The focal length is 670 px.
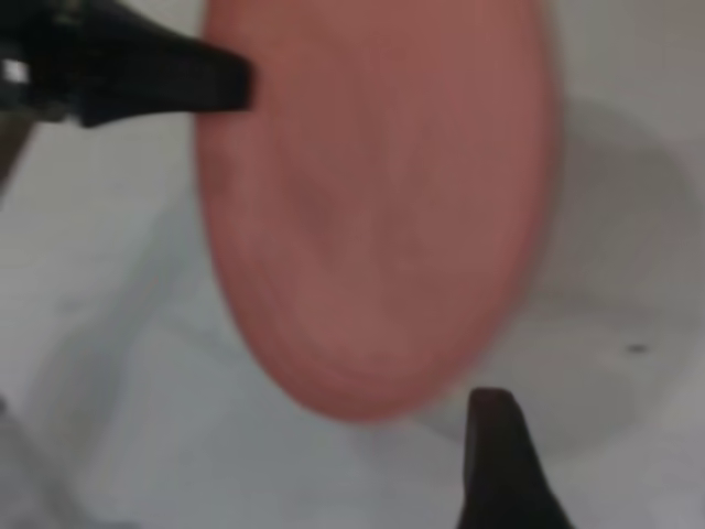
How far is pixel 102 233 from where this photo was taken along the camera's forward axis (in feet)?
1.96

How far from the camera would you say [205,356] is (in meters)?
0.47

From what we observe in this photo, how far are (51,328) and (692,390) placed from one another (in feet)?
1.68

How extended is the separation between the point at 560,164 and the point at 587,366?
0.11 metres

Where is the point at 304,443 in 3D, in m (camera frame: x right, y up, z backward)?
(-0.024, -0.101, -0.391)

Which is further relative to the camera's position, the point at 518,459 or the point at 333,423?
the point at 333,423

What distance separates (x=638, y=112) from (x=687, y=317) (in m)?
0.11

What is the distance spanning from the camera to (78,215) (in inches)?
24.85

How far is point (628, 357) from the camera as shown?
30.1 cm

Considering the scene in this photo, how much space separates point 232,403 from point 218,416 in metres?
0.01

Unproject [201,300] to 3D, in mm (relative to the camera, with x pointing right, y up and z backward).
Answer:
(-106, -22, -488)

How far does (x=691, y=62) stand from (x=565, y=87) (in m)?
0.06

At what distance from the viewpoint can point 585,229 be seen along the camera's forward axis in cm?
33.3

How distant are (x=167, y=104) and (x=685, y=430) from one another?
0.861 ft

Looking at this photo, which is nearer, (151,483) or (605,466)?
(605,466)

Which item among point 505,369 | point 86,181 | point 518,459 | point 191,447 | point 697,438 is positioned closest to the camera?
point 518,459

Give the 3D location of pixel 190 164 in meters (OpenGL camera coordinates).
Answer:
(-0.129, 0.087, -0.553)

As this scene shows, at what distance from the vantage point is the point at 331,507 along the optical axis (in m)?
0.37

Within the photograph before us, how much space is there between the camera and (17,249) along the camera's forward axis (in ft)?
2.24

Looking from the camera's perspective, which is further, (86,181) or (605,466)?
(86,181)

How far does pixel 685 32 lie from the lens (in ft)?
1.10

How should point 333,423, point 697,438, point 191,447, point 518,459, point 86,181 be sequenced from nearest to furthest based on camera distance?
point 518,459 → point 697,438 → point 333,423 → point 191,447 → point 86,181

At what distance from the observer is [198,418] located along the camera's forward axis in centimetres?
44.9
